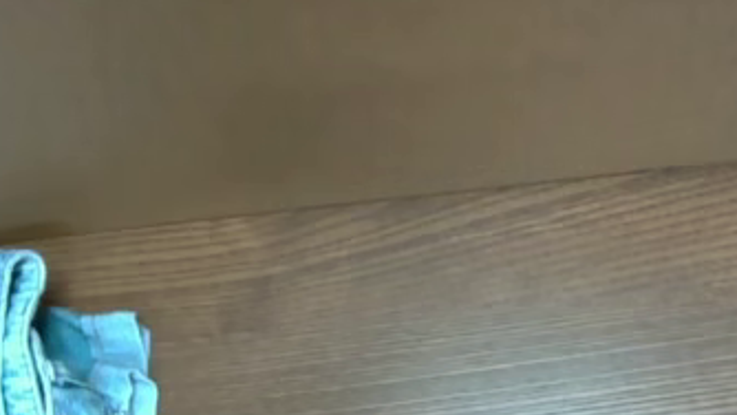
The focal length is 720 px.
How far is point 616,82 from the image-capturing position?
37.1 centimetres

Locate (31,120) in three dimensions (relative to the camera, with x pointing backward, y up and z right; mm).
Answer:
(-343, 41, -160)

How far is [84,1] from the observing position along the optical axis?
27.7 cm

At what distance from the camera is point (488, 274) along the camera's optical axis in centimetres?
44.8

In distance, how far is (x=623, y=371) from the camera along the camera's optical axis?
416 mm

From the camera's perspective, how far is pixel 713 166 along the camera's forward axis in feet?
1.57

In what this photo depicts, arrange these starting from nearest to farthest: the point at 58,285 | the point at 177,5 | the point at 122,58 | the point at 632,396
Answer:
the point at 177,5 → the point at 122,58 → the point at 632,396 → the point at 58,285

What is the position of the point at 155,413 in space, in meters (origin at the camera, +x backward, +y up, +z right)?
(-0.410, -0.122, -0.126)

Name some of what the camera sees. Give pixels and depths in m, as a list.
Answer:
- plain brown back wall (418, 38): 0.321 m

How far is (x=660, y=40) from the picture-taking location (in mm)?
343

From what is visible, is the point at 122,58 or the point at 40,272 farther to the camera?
the point at 40,272

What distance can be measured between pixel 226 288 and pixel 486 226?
171mm

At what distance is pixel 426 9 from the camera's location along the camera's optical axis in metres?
0.30

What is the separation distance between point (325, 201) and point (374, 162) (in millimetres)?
56

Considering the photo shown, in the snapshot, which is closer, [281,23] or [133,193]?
[281,23]

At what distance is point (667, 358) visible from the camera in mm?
420

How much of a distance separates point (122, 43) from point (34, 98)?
59 millimetres

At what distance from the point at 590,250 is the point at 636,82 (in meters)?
0.12
